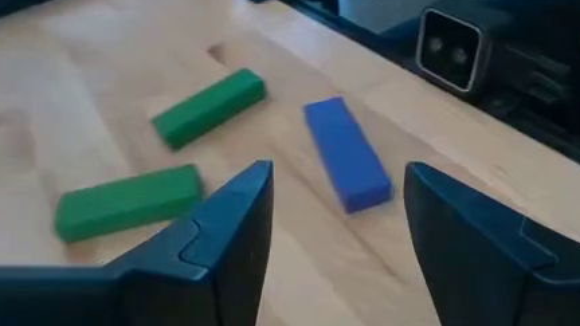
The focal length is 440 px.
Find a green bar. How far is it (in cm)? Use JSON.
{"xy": [187, 121], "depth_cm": 26.9}
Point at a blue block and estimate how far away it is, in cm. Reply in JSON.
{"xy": [352, 163], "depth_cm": 22.6}
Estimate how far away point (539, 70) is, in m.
0.231
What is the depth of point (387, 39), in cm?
33.7
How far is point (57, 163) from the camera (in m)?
0.278
